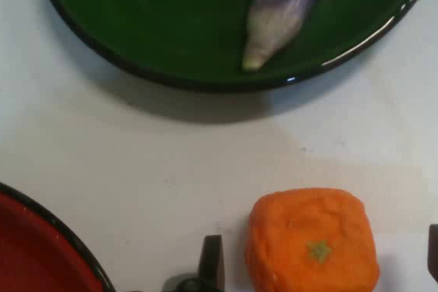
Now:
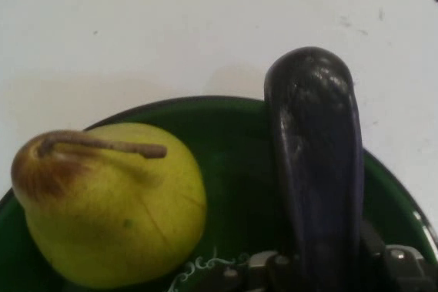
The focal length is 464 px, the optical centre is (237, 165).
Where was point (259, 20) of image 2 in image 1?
out of view
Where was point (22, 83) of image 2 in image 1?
out of view
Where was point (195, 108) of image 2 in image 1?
out of view
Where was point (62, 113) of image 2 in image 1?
out of view
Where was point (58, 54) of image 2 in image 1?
out of view
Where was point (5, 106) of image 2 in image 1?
out of view
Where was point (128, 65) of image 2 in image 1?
out of view
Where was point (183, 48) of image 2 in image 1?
out of view
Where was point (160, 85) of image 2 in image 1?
out of view
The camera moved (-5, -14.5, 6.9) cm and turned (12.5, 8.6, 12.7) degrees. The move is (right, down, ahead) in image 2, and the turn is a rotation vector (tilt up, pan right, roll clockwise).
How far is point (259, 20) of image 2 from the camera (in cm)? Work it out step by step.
Same point in image 1: out of view, so can't triangulate
Estimated depth: about 31.6 cm
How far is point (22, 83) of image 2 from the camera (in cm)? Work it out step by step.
Same point in image 1: out of view, so can't triangulate
Estimated depth: about 29.4 cm
